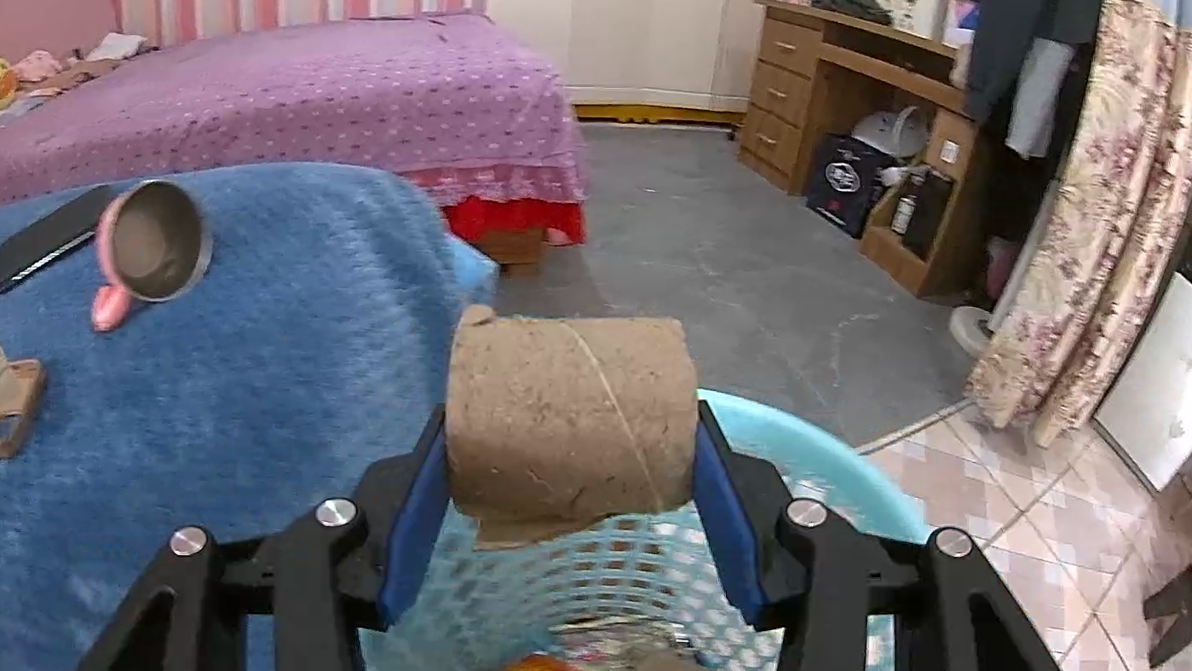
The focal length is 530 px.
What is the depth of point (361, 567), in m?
0.065
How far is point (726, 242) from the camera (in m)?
1.503
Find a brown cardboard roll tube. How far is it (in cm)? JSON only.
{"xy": [573, 421], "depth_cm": 10.6}
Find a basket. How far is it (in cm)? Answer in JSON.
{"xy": [483, 610], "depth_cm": 26.1}
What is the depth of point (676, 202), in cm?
173.9
